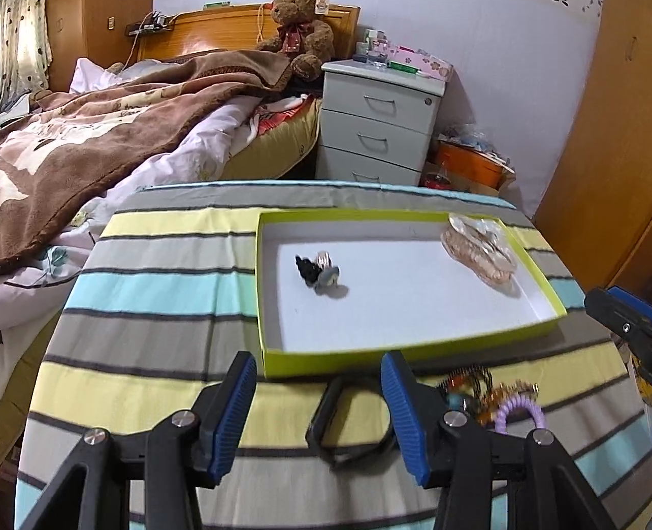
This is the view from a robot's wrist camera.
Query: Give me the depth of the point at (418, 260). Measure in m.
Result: 0.302 m
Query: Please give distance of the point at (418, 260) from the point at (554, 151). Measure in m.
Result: 1.369 m
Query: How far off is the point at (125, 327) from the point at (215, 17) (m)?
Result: 1.779 m
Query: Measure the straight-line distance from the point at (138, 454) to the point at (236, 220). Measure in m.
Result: 0.281 m
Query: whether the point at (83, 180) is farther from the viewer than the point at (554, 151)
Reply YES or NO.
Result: NO
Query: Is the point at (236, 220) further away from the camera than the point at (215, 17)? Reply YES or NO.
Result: NO
